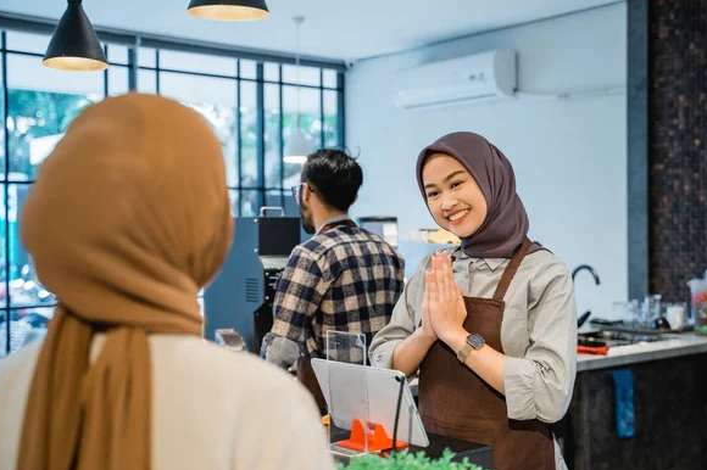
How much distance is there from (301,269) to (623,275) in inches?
183

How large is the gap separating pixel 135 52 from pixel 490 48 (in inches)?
134

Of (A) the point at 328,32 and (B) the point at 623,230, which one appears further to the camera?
(A) the point at 328,32

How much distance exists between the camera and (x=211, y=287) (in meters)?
5.23

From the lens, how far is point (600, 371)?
149 inches

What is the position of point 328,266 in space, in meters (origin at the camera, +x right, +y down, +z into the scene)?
(-0.08, 0.10, 2.90)

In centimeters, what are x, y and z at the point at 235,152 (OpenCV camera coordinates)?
(-128, -90, 952)

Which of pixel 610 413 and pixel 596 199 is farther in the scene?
pixel 596 199

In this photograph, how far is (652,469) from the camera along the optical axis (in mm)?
3976

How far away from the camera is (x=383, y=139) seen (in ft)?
30.8

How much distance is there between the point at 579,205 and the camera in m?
7.29

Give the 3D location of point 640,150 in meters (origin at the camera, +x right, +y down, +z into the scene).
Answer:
(2.21, -0.65, 6.71)

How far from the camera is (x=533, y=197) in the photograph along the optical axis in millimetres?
7740

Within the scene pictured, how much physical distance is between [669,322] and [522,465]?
10.2 feet

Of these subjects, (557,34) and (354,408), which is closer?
(354,408)

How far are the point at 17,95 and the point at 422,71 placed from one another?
3828 millimetres

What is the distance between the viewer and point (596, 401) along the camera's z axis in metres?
3.73

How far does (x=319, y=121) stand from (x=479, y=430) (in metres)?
8.02

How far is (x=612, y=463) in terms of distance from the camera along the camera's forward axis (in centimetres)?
378

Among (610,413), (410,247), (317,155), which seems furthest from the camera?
(410,247)

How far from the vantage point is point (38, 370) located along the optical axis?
0.91m

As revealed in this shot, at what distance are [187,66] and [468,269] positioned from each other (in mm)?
7273

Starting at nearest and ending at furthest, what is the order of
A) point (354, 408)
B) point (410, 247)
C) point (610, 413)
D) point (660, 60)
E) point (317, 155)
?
1. point (354, 408)
2. point (317, 155)
3. point (610, 413)
4. point (660, 60)
5. point (410, 247)
